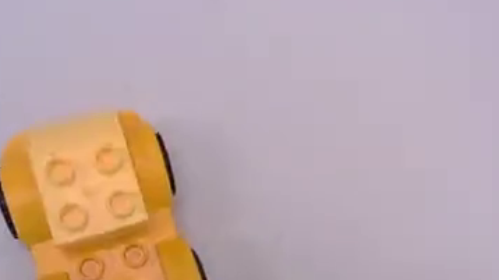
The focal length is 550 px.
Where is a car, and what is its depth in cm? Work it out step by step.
Position in the image: (85, 187)
Endpoints: (36, 265), (175, 223)
Apparent size = √((175 − 36)² + (265 − 223)²) = 145 px
Physical size ≈ 5.0 cm
Distance from the camera = focal length × physical size ÷ apparent size = 550 × 5.0 ÷ 145 = 19.0 cm
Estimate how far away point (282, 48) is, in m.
0.26
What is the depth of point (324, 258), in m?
0.24
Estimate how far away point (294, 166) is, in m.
0.24
